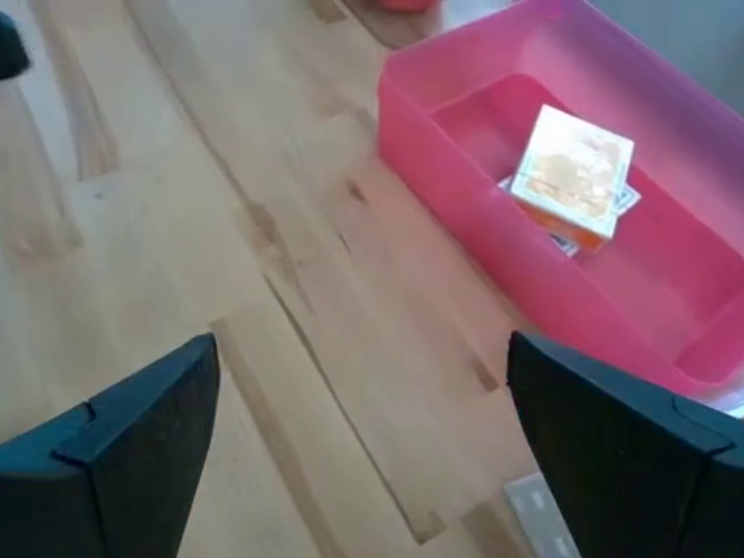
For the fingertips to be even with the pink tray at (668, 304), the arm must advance 204 millimeters.
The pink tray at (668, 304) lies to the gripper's right.
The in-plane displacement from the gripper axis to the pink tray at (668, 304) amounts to 211 millimeters right and 75 millimeters down.
